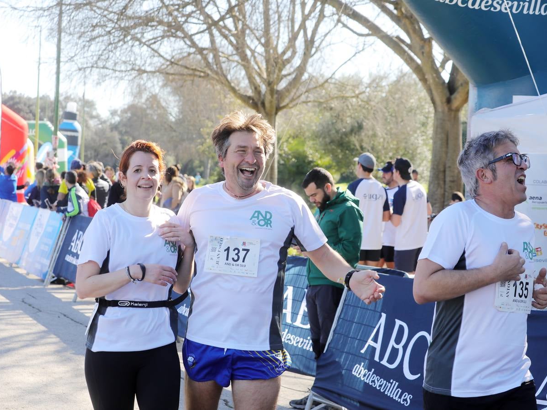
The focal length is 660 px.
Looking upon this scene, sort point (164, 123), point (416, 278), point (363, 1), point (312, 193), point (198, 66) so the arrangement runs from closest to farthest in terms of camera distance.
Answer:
point (416, 278) → point (312, 193) → point (363, 1) → point (198, 66) → point (164, 123)

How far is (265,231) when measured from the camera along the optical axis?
312 centimetres

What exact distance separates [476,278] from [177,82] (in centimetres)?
1452

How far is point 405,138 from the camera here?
30.1 meters

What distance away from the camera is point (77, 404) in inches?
204

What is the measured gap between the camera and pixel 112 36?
1396cm

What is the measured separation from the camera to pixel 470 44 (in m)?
6.19

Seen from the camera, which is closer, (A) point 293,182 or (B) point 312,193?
(B) point 312,193

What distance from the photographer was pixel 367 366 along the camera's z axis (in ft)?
15.6

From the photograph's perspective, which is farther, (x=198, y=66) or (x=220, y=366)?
(x=198, y=66)

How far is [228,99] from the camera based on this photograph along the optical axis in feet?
65.3

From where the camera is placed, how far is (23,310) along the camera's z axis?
8711 mm

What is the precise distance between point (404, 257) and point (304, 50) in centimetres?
712

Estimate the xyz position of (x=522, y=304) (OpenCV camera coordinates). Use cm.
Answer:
(108, 43, 288)

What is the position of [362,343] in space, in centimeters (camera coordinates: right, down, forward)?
(66, 103, 490)

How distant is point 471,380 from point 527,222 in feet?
2.46

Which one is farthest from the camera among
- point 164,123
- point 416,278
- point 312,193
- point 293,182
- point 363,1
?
point 164,123

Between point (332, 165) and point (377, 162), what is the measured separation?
5146 millimetres

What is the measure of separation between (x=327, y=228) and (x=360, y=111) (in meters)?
14.1

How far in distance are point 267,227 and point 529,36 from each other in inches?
159

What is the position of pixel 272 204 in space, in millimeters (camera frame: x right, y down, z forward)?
(-6, -3, 3178)

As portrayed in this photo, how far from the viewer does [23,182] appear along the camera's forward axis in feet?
83.4
